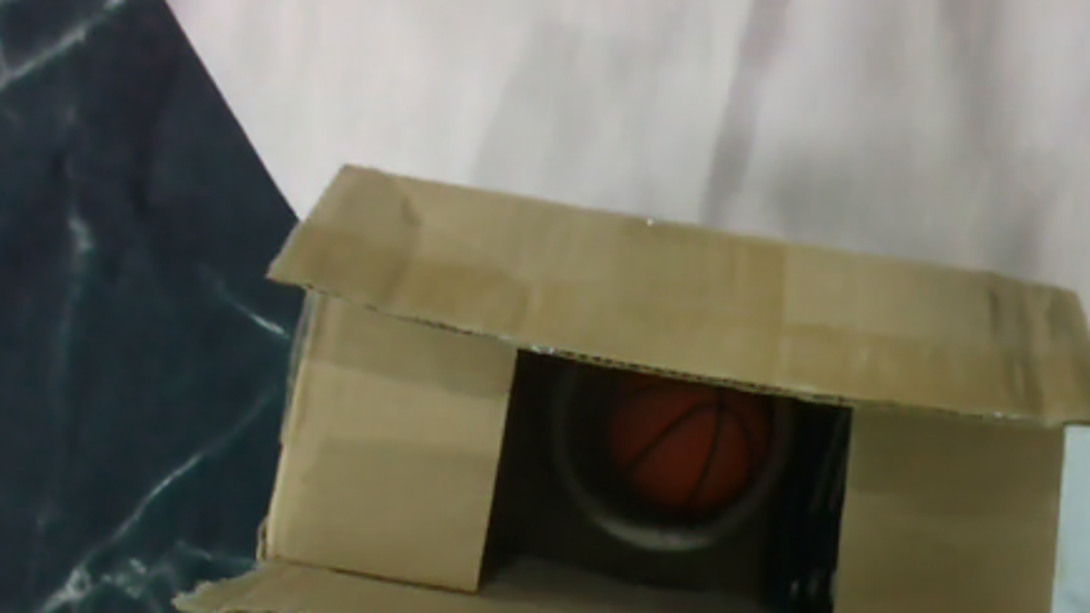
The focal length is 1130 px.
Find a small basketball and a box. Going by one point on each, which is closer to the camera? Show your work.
Small basketball: pixel (686, 428), depth ≈ 38.4 cm
Box: pixel (470, 282), depth ≈ 28.9 cm
Compare the depths: 28.9 < 38.4
Closer: box
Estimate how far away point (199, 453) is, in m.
0.446
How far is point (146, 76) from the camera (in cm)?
45.4
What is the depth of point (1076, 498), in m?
0.438
